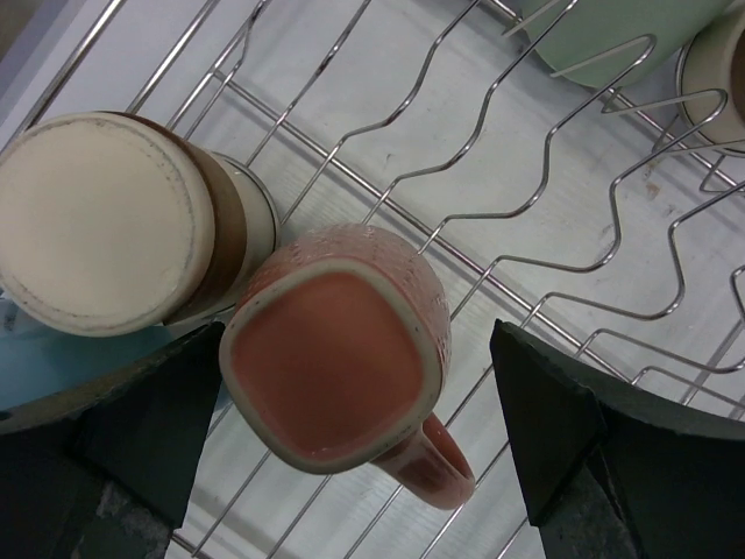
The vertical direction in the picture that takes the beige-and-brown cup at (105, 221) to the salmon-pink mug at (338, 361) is down.
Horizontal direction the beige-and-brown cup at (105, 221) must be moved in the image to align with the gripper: right.
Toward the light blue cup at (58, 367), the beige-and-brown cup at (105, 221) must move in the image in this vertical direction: down.
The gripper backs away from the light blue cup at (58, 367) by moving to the right.
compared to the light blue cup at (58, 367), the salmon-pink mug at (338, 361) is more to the right in this shot.
